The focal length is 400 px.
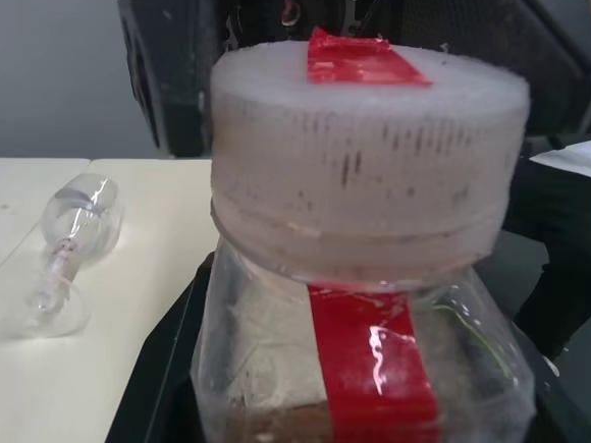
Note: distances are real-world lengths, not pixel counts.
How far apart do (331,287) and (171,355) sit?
0.028 metres

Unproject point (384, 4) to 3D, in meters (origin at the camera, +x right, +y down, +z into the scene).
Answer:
(0.023, -0.057, 0.104)

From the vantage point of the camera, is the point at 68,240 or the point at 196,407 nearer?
the point at 196,407

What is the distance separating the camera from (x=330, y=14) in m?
0.104

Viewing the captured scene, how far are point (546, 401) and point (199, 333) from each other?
0.056 metres

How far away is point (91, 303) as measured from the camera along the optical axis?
341mm

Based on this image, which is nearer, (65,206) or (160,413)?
(160,413)

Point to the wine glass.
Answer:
[62,251]

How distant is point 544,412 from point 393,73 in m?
0.058

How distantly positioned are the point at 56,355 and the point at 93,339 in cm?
2.7

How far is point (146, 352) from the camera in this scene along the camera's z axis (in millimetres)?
65

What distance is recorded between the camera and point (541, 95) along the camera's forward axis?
0.201 feet

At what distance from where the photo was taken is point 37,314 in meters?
0.329

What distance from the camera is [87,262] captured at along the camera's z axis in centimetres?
38.5

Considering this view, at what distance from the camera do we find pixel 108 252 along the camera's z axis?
0.401m

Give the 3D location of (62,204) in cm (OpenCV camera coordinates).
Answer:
(-24.5, -1.8, 41.7)

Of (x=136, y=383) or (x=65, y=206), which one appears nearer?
(x=136, y=383)

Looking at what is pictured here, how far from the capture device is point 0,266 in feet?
1.250
